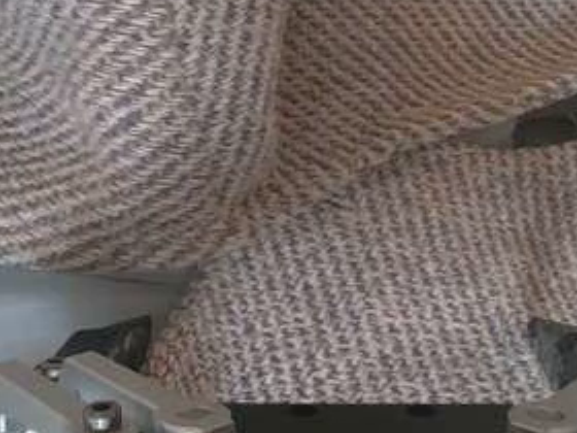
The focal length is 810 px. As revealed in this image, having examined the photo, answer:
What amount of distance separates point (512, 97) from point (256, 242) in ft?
0.284

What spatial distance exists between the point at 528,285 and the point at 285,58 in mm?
96

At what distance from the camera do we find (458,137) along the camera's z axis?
241 millimetres

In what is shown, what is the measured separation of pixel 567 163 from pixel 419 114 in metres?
0.048

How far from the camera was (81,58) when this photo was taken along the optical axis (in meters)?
0.194

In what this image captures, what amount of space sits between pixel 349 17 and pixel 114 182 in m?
0.085

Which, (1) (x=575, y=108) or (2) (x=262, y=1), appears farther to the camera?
(1) (x=575, y=108)

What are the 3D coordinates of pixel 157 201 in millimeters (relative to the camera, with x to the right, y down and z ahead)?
(-32, -4, 202)

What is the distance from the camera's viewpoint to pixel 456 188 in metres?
0.238

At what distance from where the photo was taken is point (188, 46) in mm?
192

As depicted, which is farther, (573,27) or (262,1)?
(573,27)

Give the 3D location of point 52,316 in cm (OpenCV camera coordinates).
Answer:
(-6.3, 2.7, 22.1)

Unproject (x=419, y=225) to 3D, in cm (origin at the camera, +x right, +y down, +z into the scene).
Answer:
(3.8, 0.2, 23.3)

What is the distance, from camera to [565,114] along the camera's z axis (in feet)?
0.821

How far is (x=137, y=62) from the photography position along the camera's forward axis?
191 millimetres

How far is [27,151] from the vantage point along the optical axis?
21.3 centimetres

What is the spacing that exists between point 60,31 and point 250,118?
0.168 ft

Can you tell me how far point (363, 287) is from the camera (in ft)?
0.740

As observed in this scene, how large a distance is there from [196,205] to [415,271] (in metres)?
0.067

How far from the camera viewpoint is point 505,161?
0.793ft
